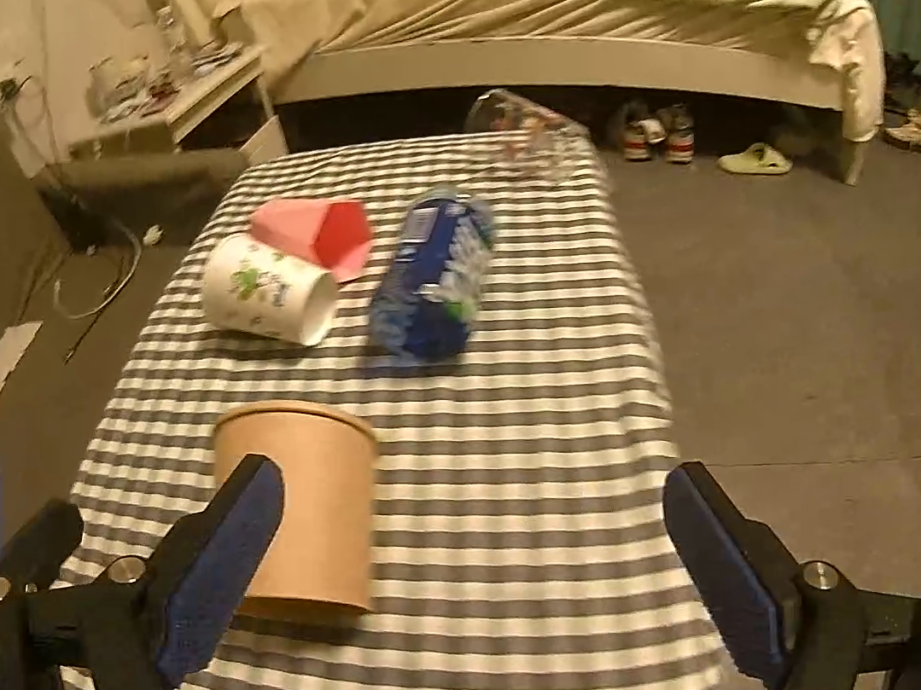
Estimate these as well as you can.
Input: Camera directions only: what left/right, up/down and forward/back move takes the pink box at pixel [318, 237] to the white printed cup at pixel [271, 288]? Answer in m.
Output: 0.021m left / 0.038m down / 0.036m back
Input: right or left: where does the white printed cup have to go to get to the blue bottle?
Output: right
Input: Looking at the gripper camera image, is the blue bottle wider than 0.1m?
Output: nope
